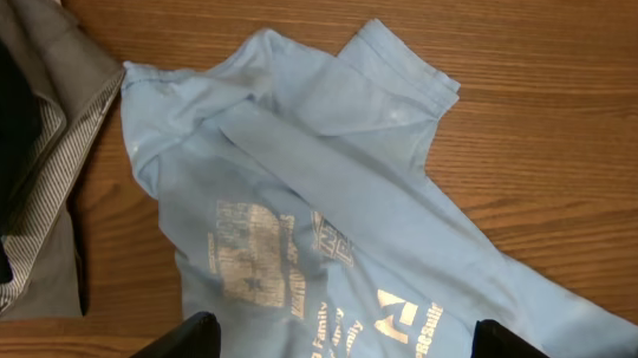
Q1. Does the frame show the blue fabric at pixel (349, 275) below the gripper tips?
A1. no

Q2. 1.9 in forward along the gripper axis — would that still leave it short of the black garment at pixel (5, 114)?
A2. yes

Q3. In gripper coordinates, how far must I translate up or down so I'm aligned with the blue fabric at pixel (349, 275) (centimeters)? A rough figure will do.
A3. 13 cm down

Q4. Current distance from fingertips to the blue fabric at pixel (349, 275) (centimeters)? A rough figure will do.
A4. 23 cm

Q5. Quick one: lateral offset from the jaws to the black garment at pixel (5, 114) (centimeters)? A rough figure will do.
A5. 17 cm to the left

